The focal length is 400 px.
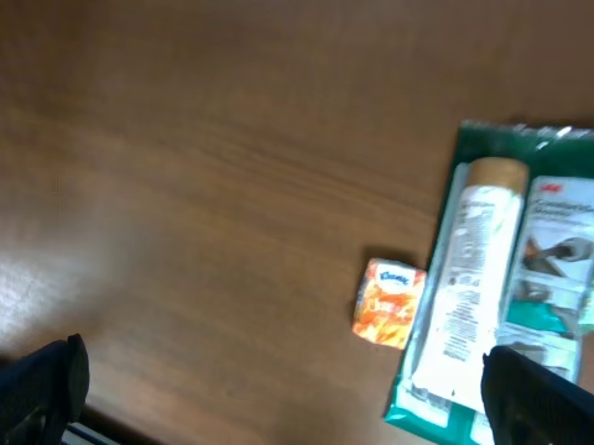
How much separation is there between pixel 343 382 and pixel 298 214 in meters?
0.18

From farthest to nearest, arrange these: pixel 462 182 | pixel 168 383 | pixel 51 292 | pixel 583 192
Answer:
pixel 51 292 > pixel 168 383 > pixel 462 182 > pixel 583 192

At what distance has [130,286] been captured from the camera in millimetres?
452

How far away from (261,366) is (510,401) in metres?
0.36

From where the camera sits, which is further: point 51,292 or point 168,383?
point 51,292

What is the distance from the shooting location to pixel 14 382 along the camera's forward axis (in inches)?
2.80

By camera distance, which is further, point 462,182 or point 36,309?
point 36,309

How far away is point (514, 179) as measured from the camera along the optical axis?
0.35 meters

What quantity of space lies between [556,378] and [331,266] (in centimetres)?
34.1

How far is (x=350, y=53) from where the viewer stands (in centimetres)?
44.0

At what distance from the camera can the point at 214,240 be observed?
0.44 metres

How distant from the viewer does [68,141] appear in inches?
19.14

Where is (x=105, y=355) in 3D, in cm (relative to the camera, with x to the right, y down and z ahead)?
(-22.0, 15.3, 44.8)

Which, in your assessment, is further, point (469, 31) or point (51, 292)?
point (51, 292)

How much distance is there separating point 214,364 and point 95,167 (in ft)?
0.90

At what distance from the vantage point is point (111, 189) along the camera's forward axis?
46.9 cm

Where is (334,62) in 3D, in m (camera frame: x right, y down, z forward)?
(0.041, -0.176, 0.442)

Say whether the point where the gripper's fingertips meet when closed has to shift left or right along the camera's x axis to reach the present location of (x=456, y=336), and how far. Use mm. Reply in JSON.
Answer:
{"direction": "right", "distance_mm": 142}

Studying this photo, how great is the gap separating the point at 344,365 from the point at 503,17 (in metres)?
0.39

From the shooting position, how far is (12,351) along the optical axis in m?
0.47

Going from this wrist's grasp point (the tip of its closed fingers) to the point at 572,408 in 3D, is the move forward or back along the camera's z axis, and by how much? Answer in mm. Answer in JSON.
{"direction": "back", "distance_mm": 25}

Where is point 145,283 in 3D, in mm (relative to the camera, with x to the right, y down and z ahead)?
(-174, 70, 450)

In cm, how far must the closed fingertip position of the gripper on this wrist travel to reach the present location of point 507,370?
5.1

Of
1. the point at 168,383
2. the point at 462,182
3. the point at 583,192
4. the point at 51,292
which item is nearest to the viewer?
the point at 583,192

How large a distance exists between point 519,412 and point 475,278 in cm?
28.5

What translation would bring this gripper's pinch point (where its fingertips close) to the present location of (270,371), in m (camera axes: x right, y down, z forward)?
(-0.023, 0.121, 0.322)

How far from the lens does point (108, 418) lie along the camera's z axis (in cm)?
43.9
